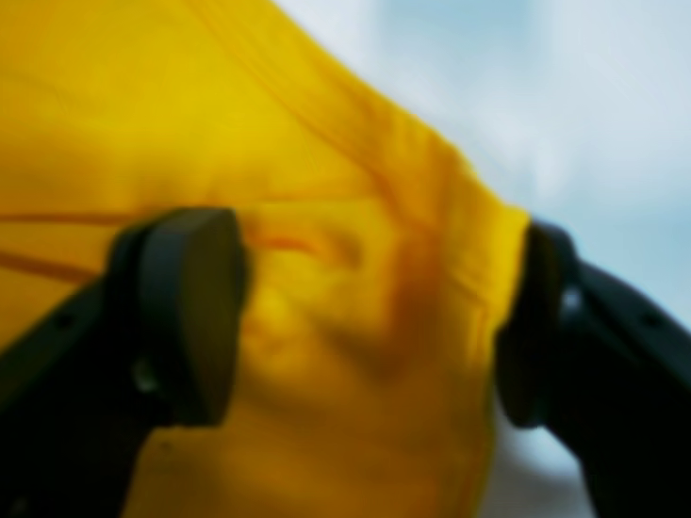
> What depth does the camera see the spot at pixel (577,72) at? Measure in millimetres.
approx. 141 millimetres
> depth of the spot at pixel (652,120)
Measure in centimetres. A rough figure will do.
approx. 14 centimetres
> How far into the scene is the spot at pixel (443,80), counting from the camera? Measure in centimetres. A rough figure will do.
approx. 14 centimetres
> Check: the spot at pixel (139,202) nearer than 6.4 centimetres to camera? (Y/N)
N
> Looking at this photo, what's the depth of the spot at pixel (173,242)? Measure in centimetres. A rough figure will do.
approx. 8 centimetres
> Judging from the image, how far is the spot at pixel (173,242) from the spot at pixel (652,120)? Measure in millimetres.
approx. 130 millimetres
